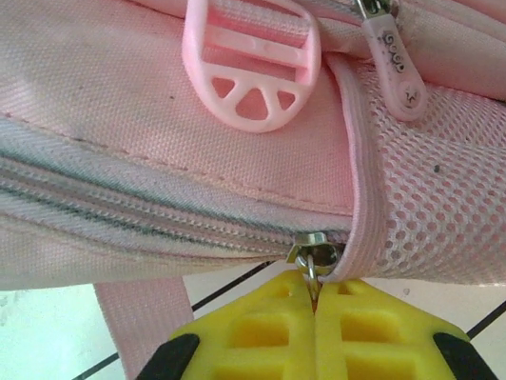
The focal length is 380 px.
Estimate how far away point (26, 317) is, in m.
0.230
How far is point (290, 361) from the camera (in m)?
0.056
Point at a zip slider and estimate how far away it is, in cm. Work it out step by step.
Pixel: (316, 255)
Edge pixels: (289, 253), (328, 274)
Apparent span = √((328 − 289)² + (274 − 253)²) = 44 px
Real span ≈ 1.1 cm
Depth = focal length × real span / apparent span = 380 × 1.1 / 44 = 9.5 cm
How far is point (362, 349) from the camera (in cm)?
5.9
